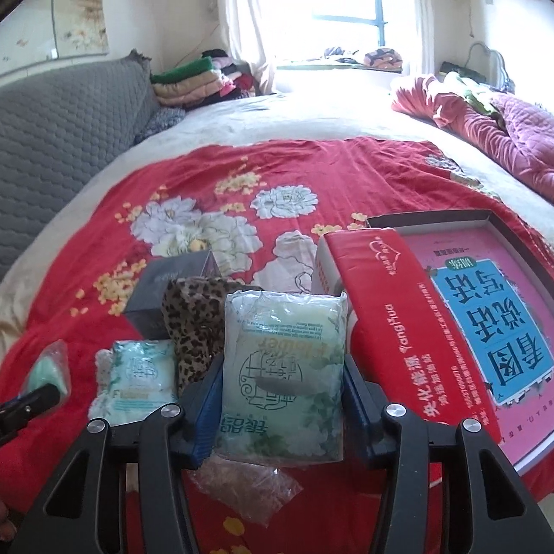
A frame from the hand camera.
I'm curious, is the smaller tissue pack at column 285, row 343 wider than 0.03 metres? Yes.
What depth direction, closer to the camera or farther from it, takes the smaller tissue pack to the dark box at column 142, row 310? Farther.
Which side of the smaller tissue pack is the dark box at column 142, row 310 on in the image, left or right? Left.
